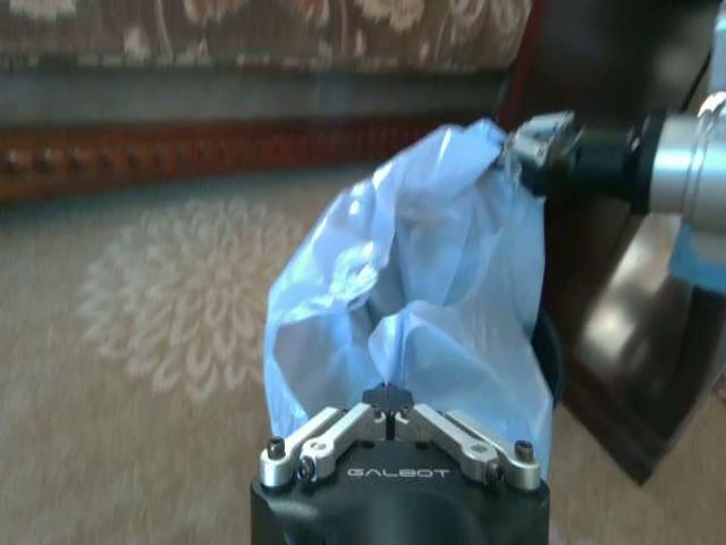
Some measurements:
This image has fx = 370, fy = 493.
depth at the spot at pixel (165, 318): 60.0 centimeters
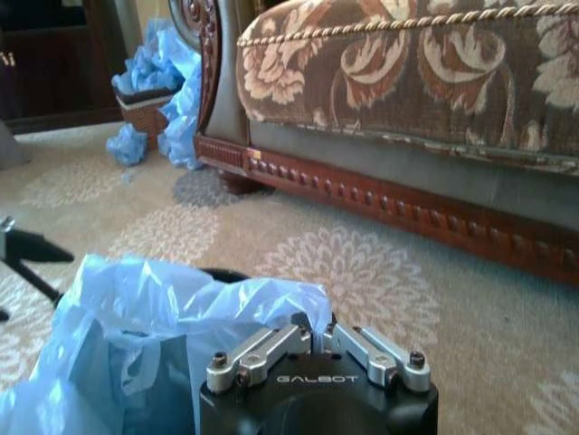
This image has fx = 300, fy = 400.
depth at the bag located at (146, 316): 26.1 centimeters
